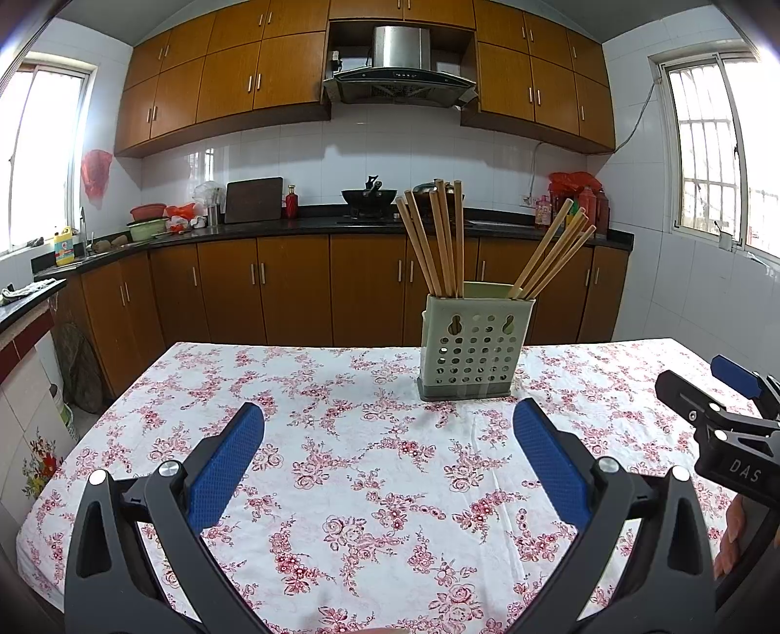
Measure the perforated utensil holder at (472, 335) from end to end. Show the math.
True span ~ 15.2 cm
Edges: (471, 398), (480, 282)
Span in pixels = sqrt((480 - 471)**2 + (398 - 282)**2) = 116 px
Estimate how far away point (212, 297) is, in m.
1.44
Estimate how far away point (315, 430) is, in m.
0.31
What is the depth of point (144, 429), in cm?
25.8
